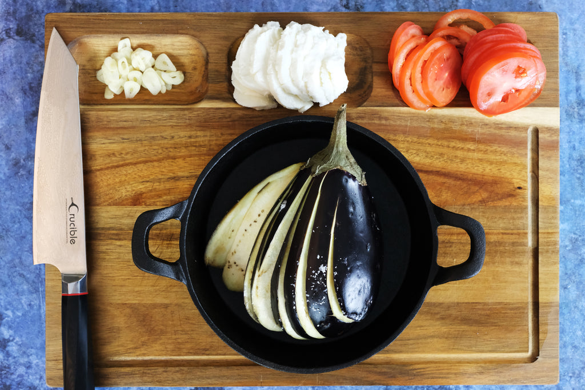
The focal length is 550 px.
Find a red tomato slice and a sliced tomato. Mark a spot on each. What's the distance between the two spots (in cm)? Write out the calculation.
Red tomato slice: at (492, 53), depth ≈ 44.1 cm
Sliced tomato: at (505, 83), depth ≈ 44.8 cm
Offset in the image plane ≈ 2.6 cm
Depth offset = 44.8 − 44.1 = 0.7 cm
Straight-line distance = √(offset in the image plane² + depth offset²) = √(2.6² + 0.7²) = 2.7 cm
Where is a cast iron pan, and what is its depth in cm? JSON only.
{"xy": [395, 224], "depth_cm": 48.5}
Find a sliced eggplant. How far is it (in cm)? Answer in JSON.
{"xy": [307, 245], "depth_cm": 42.2}
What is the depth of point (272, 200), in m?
0.459
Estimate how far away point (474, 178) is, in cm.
48.4
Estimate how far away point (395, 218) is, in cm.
48.5
